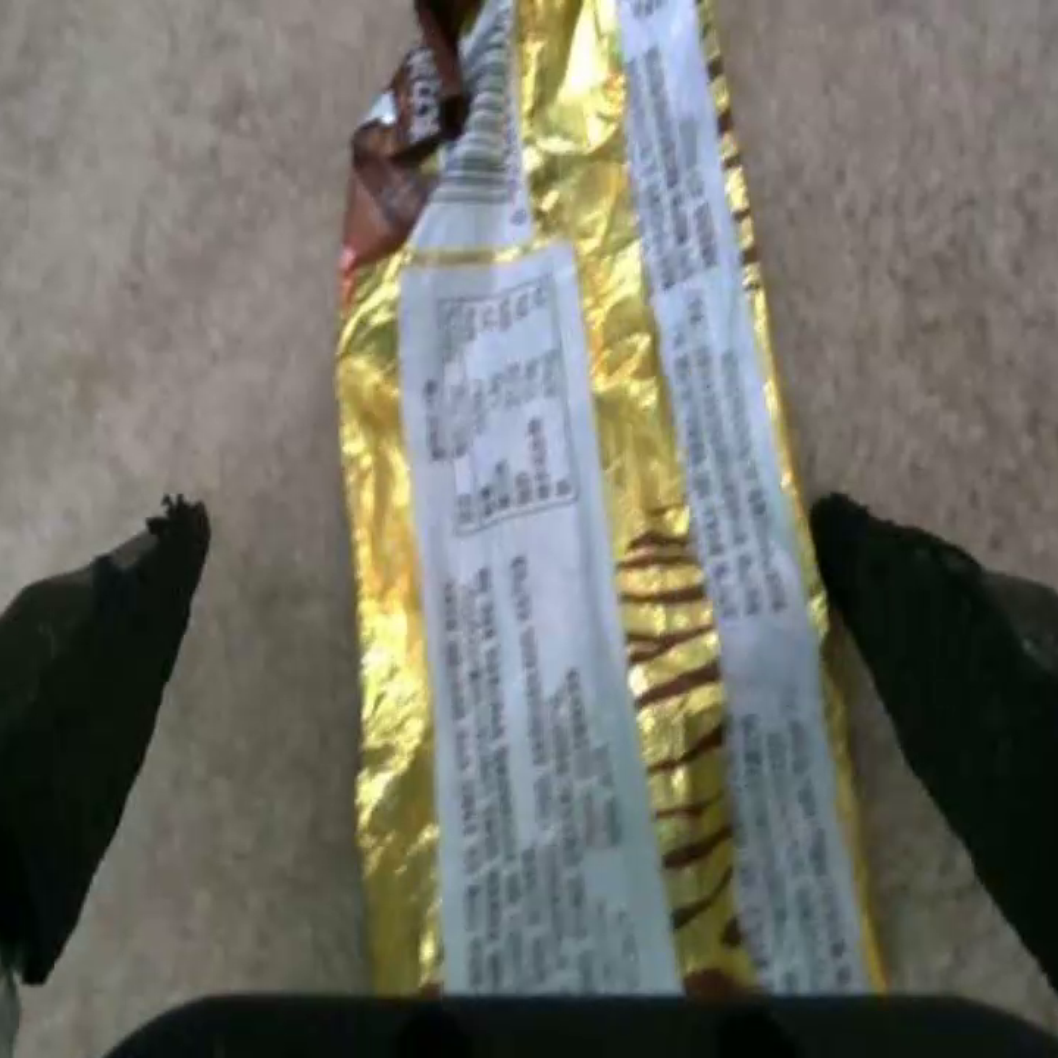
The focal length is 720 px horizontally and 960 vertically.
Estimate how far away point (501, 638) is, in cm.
11.8
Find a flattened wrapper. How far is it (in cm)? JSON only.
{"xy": [559, 587], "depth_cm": 11.6}
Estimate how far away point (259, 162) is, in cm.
15.3
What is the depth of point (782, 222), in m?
0.13
